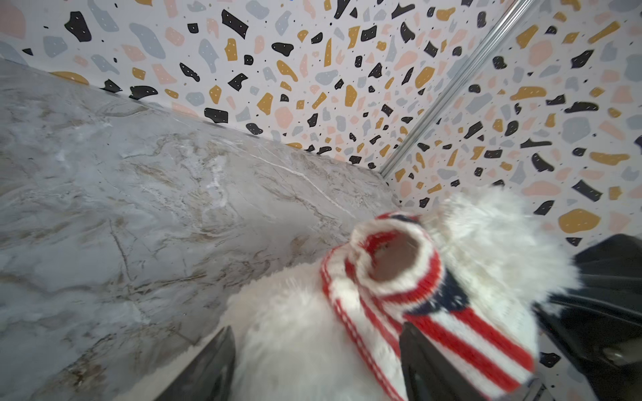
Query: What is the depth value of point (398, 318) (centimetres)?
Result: 10.8 centimetres
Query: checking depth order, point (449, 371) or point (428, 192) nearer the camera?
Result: point (449, 371)
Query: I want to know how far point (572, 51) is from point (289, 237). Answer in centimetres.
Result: 84.6 centimetres
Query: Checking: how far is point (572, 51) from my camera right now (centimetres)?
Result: 58.3 centimetres
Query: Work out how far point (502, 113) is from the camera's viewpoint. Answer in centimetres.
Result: 68.2 centimetres
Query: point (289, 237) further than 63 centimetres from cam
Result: no
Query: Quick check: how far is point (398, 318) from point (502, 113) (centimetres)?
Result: 84.1 centimetres
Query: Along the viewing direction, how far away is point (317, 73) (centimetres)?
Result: 59.3 centimetres
